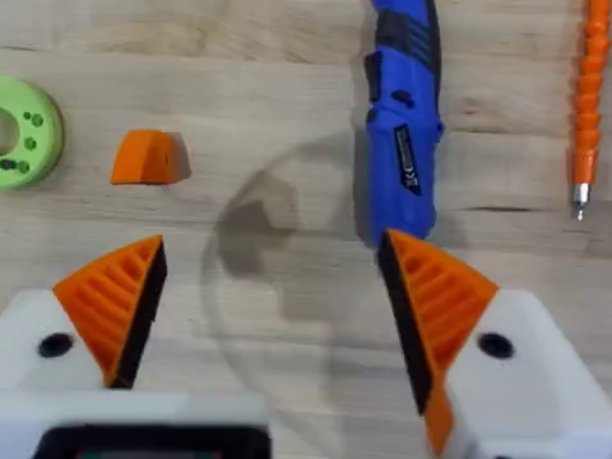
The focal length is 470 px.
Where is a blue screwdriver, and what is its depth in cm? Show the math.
Position in the image: (404, 121)
Edges: (367, 123), (442, 123)
Size in the image = 442 - 367 = 75 px
True size: about 5.4 cm
Distance from the camera = focal length * true size / size in the image = 470 * 5.4 / 75 = 33.8 cm
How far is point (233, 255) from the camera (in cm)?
38.3
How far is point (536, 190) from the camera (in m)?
0.368
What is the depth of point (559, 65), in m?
0.361
